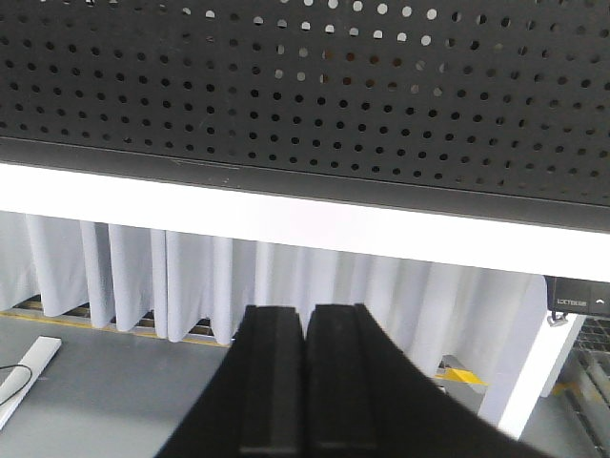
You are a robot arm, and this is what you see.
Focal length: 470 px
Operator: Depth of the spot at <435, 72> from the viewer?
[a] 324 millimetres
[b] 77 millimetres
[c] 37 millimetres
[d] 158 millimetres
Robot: [a]
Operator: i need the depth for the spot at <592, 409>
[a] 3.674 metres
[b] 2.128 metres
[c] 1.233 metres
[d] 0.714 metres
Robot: [c]
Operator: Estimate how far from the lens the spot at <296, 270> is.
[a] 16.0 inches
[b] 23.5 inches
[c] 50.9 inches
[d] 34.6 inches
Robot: [c]
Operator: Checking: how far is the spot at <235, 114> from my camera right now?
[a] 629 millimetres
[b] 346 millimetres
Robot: [b]
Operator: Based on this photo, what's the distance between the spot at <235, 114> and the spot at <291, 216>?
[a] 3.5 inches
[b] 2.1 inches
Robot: [a]
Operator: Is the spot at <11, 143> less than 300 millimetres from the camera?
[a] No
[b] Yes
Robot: [a]
